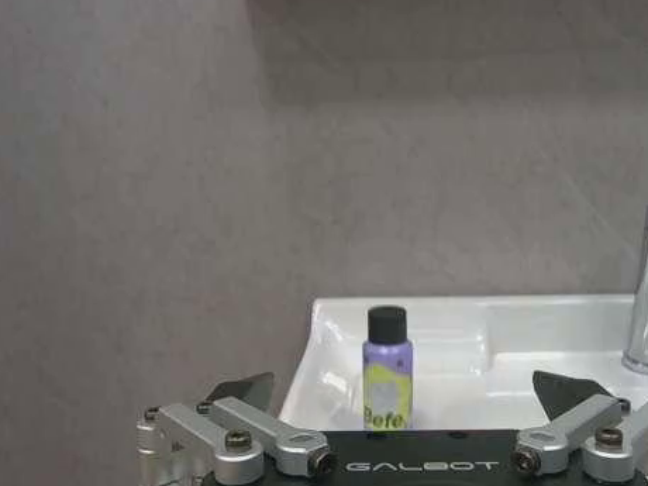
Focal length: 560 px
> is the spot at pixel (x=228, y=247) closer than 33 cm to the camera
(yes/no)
No
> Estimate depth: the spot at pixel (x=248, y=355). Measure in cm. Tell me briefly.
Somewhere near 74.1 cm.
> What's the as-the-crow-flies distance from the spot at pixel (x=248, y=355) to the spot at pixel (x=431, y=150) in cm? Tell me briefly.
roughly 35.7 cm
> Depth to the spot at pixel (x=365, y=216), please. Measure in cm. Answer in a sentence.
It's 68.8 cm away.
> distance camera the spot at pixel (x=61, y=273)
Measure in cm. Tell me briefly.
About 74.5 cm.
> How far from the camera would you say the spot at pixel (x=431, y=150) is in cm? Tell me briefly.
Depth: 66.3 cm.
